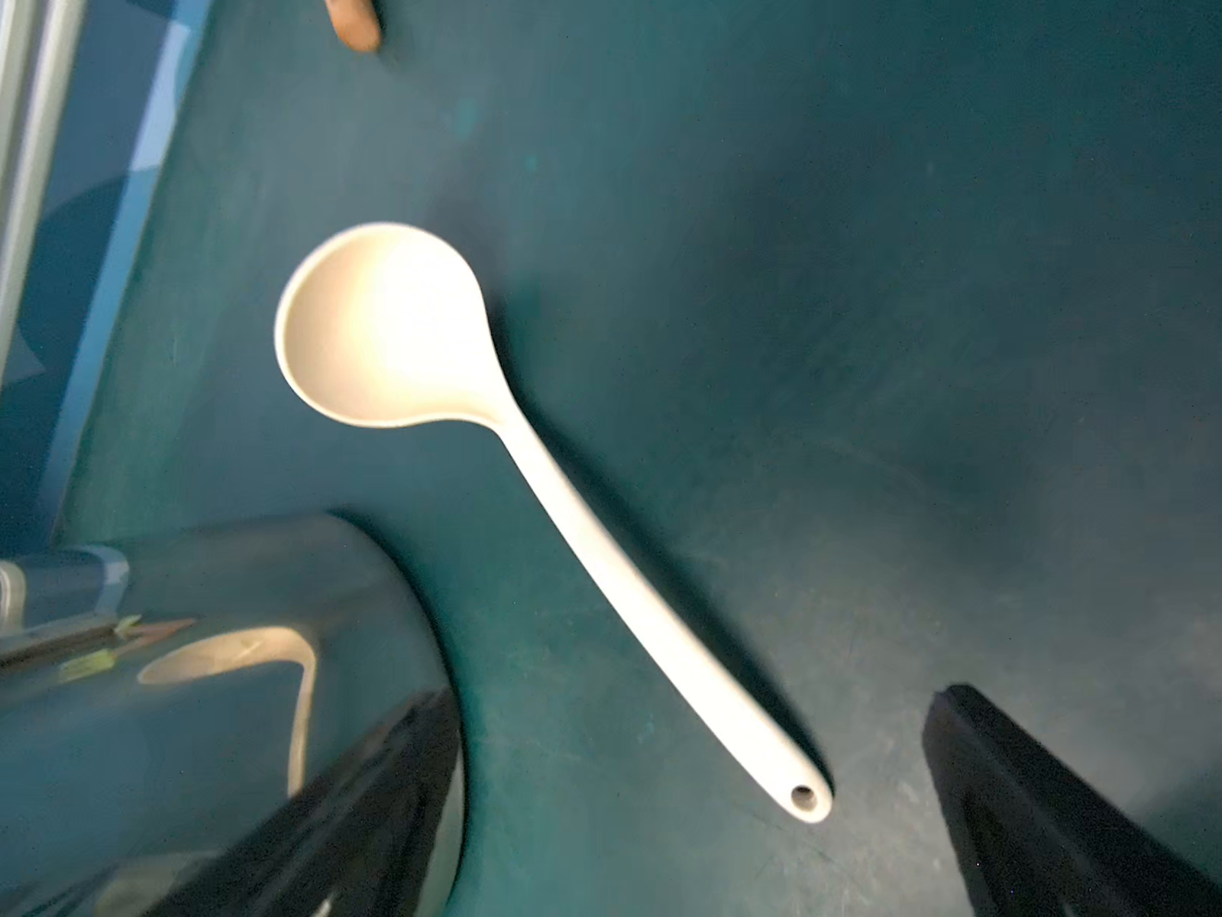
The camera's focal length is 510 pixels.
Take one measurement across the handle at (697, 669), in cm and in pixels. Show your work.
True span ≈ 18.8 cm
Opposite edges: (495, 426), (822, 819)
Apparent span = √((822 - 495)² + (819 - 426)²) = 511 px
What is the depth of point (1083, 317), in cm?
14.3
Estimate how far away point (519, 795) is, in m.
0.244
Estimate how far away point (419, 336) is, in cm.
23.2
